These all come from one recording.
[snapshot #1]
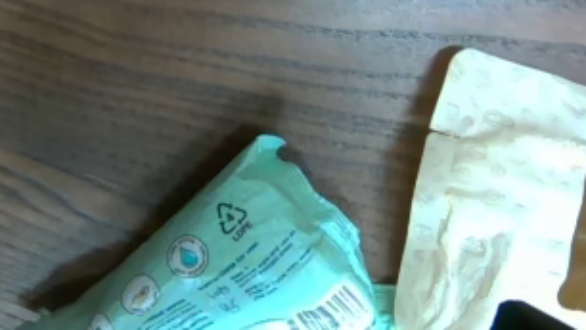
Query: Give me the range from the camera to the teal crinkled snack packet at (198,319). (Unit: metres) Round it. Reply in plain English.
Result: The range from the camera to the teal crinkled snack packet at (198,319) is 0.20 meters.
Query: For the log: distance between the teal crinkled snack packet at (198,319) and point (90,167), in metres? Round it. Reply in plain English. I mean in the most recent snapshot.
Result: The 3D distance between the teal crinkled snack packet at (198,319) and point (90,167) comes to 0.06 meters.
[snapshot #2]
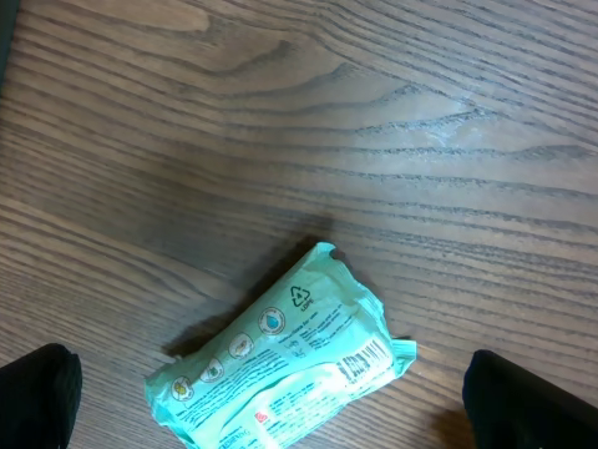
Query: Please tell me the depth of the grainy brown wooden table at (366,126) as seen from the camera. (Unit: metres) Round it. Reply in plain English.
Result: From the look of it, the grainy brown wooden table at (366,126) is 0.20 meters from the camera.
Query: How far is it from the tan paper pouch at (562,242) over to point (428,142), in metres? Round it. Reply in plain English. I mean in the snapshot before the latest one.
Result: distance from the tan paper pouch at (562,242) to point (428,142) is roughly 0.04 meters
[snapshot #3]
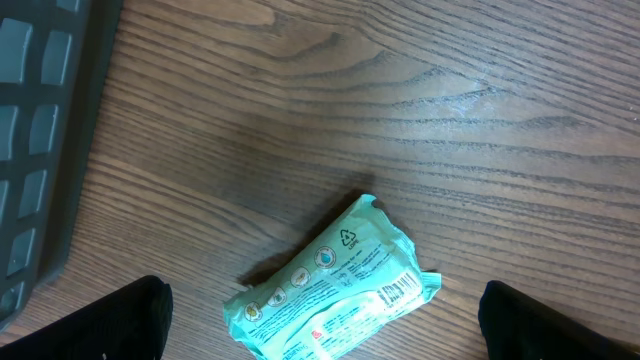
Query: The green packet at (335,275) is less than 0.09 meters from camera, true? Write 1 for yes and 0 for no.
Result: 0
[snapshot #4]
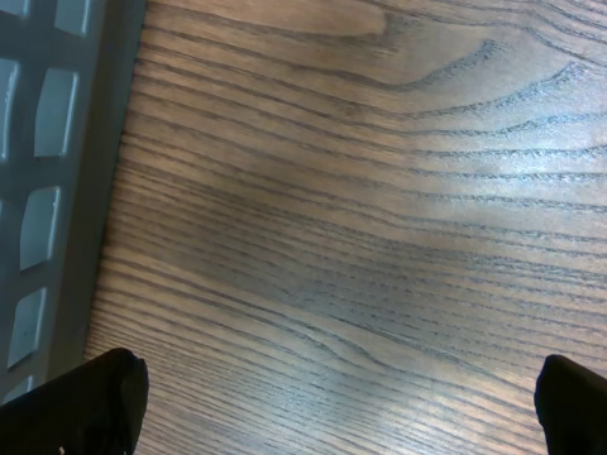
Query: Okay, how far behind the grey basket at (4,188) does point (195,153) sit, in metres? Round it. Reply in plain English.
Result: In this image, point (195,153) is behind the grey basket at (4,188) by roughly 0.06 meters.
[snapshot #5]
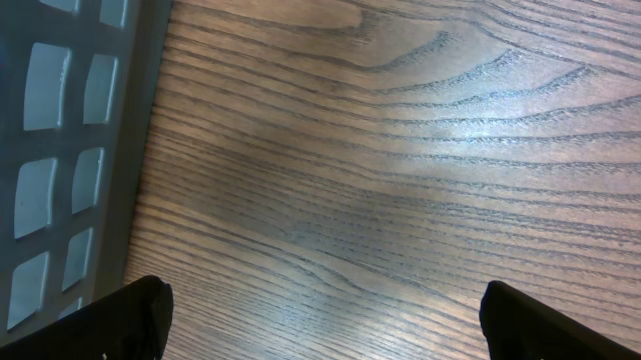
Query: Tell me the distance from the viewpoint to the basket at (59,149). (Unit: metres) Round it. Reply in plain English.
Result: The estimated depth of the basket at (59,149) from the camera is 0.11 meters.
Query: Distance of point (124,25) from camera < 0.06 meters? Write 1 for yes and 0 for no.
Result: 0
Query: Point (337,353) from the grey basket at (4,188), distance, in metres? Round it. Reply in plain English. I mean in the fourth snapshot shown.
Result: The grey basket at (4,188) lies at a distance from point (337,353) of about 0.13 meters.
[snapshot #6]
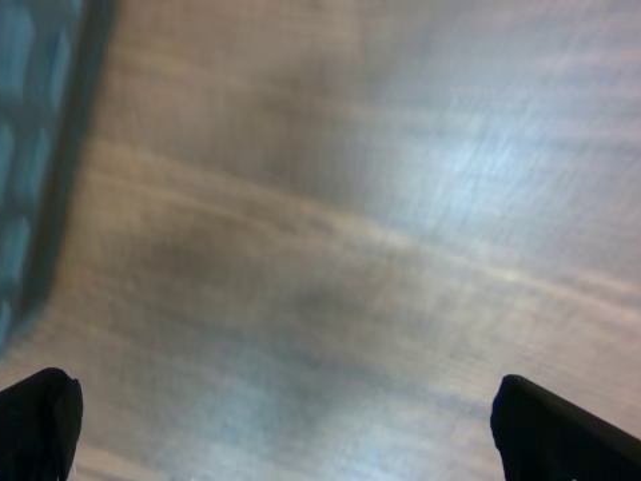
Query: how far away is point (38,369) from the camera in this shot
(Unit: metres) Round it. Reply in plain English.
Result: The photo places point (38,369) at a depth of 0.22 meters.
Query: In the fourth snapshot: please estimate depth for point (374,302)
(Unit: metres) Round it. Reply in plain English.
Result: Point (374,302) has a depth from the camera of 0.17 meters.
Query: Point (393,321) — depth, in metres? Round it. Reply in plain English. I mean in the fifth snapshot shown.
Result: The depth of point (393,321) is 0.18 meters.
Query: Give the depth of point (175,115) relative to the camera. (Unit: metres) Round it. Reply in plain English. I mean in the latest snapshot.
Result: Relative to the camera, point (175,115) sits at a depth of 0.20 meters.
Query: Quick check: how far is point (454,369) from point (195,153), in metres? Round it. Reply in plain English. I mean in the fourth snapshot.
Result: The 3D distance between point (454,369) and point (195,153) comes to 0.14 meters.
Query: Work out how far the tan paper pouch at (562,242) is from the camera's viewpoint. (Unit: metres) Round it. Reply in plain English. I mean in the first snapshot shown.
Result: From the lens, the tan paper pouch at (562,242) is about 0.19 meters away.
